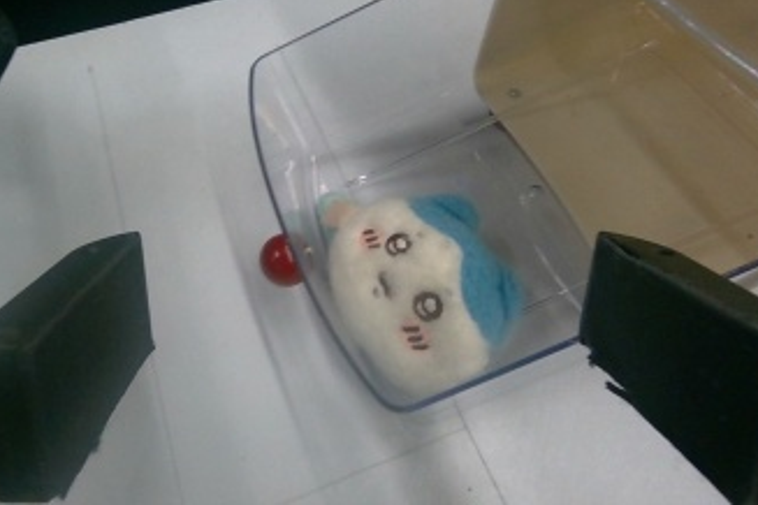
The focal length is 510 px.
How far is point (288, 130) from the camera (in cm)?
22.9
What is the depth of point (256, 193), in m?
0.212
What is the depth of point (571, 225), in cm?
19.9
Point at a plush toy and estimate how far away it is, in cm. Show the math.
Position in the image: (427, 293)
Endpoints: (413, 198), (439, 390)
Size in pixels = √((439 − 413)² + (390 − 198)²) = 194 px
Real size ≈ 6.0 cm
Distance from the camera = focal length × real size / size in pixels = 510 × 6.0 / 194 = 15.8 cm
